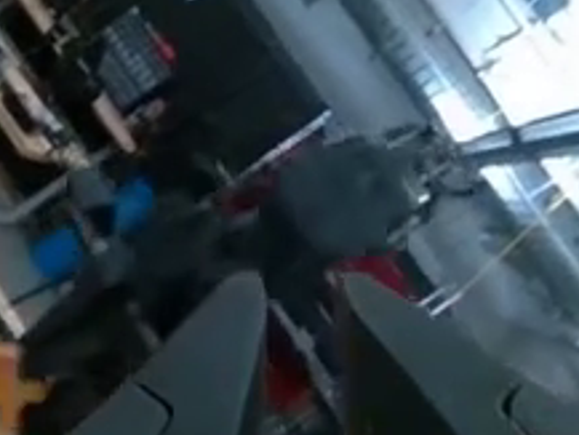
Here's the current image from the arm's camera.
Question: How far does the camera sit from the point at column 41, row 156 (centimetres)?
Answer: 200.3 cm.

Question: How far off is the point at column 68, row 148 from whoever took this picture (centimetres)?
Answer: 236.7 cm.

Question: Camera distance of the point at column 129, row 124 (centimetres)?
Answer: 464.1 cm.

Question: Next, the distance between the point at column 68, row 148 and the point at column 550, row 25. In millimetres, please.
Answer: 2485 mm.

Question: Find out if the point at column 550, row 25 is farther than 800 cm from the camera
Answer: No.

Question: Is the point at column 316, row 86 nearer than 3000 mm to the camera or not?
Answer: No.

